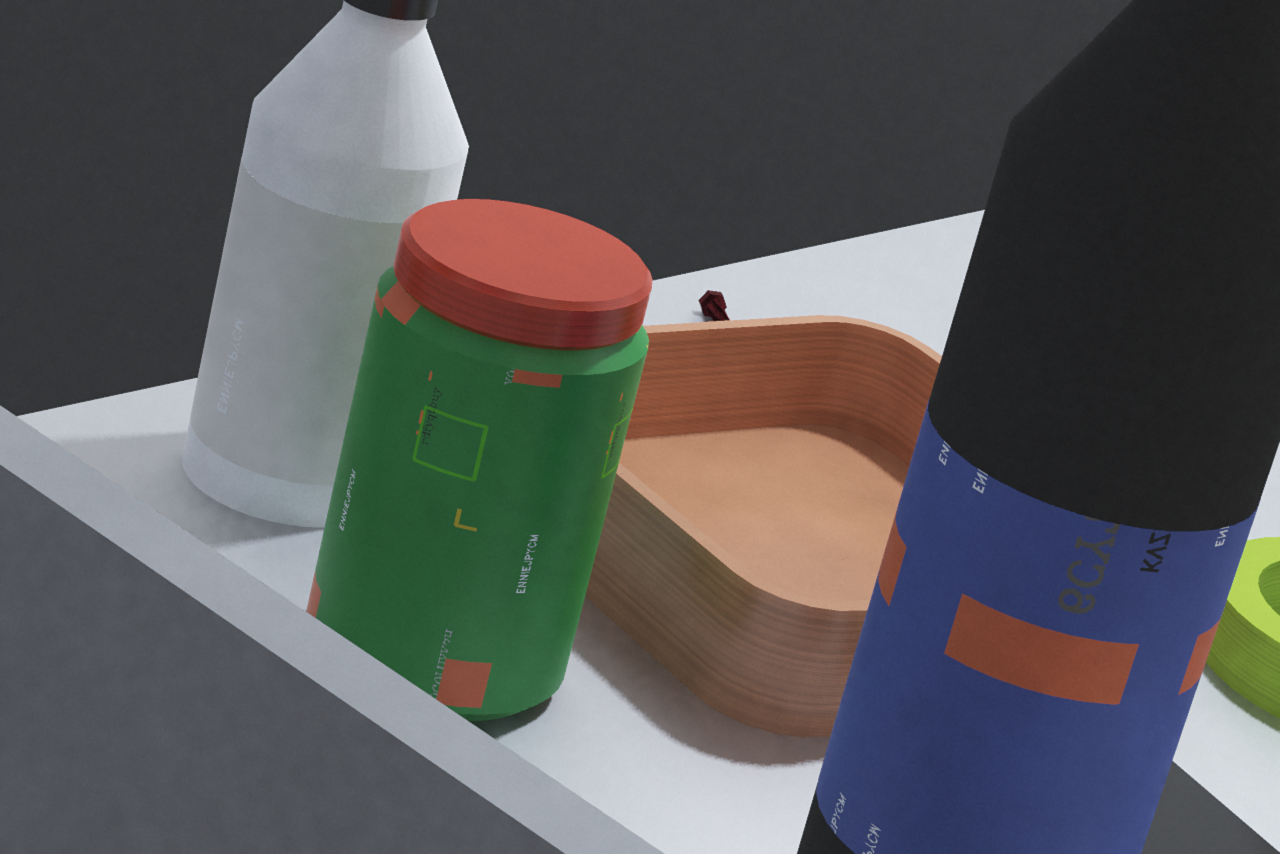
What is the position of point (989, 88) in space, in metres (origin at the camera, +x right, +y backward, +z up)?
(0.400, -4.039, 0.387)

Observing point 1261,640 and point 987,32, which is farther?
point 987,32

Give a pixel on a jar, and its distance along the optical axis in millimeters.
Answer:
(483, 450), 977 millimeters

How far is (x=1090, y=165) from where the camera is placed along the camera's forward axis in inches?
33.18

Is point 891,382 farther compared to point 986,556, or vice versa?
point 891,382

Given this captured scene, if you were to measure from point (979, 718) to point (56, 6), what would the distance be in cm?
279.6

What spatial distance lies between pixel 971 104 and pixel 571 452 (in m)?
3.032

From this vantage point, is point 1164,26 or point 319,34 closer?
point 1164,26

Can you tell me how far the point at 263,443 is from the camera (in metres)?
1.098

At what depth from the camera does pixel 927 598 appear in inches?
35.20

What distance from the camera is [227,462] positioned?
1.105 meters

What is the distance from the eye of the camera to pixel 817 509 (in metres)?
1.204

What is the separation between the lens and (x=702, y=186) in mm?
3520

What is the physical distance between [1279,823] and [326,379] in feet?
1.058

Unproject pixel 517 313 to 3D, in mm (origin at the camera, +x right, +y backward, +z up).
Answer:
(-33, -964, 31)

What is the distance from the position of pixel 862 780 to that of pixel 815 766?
127 mm

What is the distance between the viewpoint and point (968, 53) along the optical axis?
4145 millimetres

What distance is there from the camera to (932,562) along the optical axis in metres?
0.892
